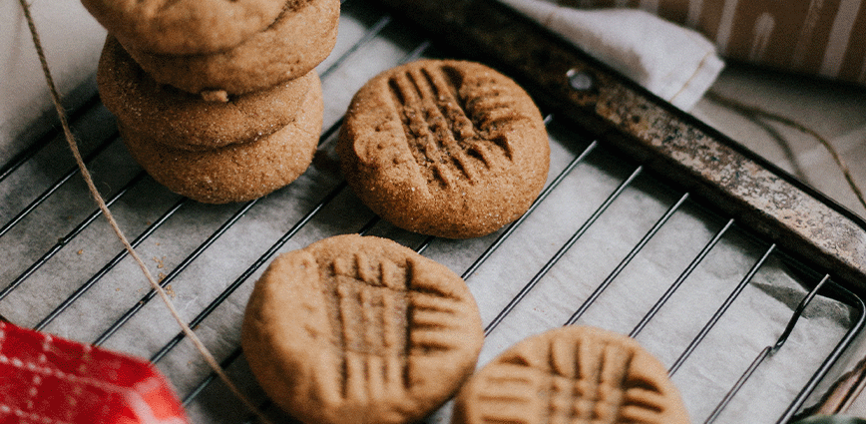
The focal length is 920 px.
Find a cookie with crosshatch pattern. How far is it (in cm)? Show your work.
Position in the image: (445, 148)
Edges: (341, 132), (547, 164)
Size in pixels = sqrt((547 - 341)^2 + (164 - 132)^2) = 208 px
Physical size: about 6.3 cm
Distance = focal length * physical size / size in pixels = 920 * 6.3 / 208 = 27.9 cm
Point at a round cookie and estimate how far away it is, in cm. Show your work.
Position in the image: (191, 109)
Edges: (99, 91), (292, 119)
Size in pixels = sqrt((292 - 99)^2 + (119 - 91)^2) = 195 px
Physical size: about 5.3 cm
Distance = focal length * physical size / size in pixels = 920 * 5.3 / 195 = 25.0 cm
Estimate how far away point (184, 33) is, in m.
0.22
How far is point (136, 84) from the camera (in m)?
0.25
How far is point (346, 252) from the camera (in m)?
0.26
